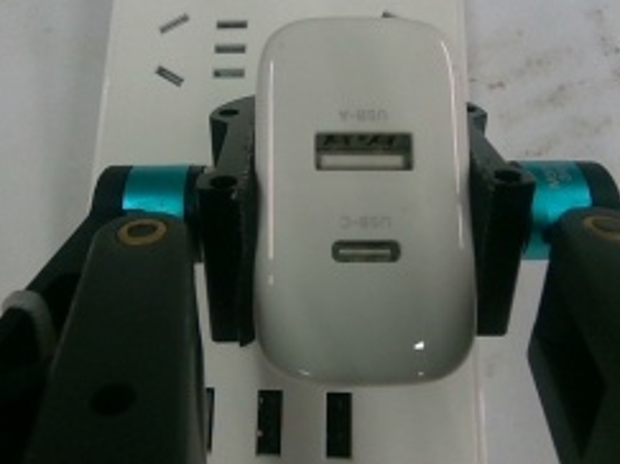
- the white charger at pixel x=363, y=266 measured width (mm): 32
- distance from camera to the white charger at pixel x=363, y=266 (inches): 3.3
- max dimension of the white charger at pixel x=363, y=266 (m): 0.059
